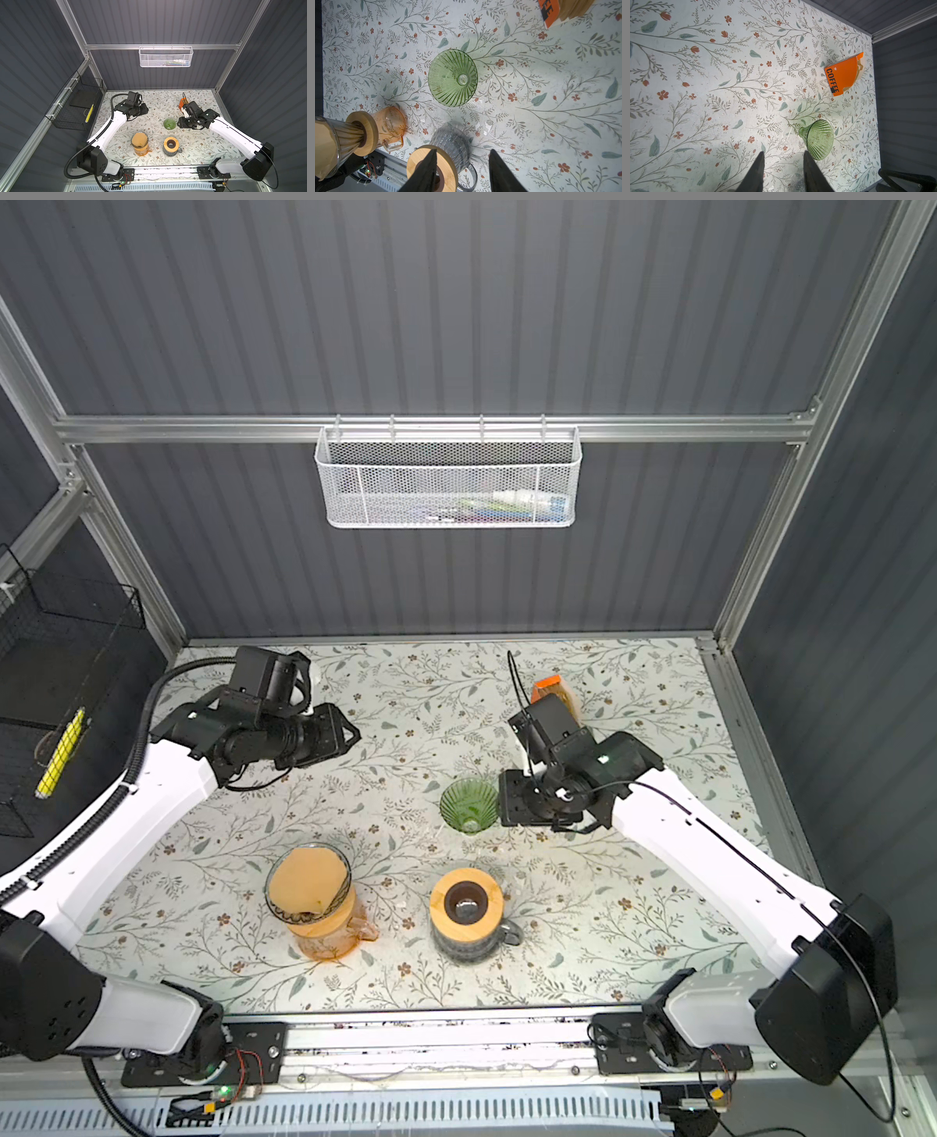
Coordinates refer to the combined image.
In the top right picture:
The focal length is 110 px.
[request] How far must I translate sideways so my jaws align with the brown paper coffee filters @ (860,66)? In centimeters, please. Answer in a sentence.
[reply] In the left-right direction, the brown paper coffee filters @ (860,66) is displaced from the claw by 25.4 cm to the right.
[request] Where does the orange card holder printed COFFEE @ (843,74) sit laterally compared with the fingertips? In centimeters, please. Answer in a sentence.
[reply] The horizontal offset in the image from the tool tip to the orange card holder printed COFFEE @ (843,74) is 20.6 cm to the right.
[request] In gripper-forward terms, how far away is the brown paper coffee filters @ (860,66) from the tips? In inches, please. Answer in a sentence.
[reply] Along where the gripper points, the separation between its tips and the brown paper coffee filters @ (860,66) is 11.3 in.
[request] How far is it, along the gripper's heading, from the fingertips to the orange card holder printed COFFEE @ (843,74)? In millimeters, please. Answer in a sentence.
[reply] Along where the gripper points, the separation between its tips and the orange card holder printed COFFEE @ (843,74) is 293 mm.
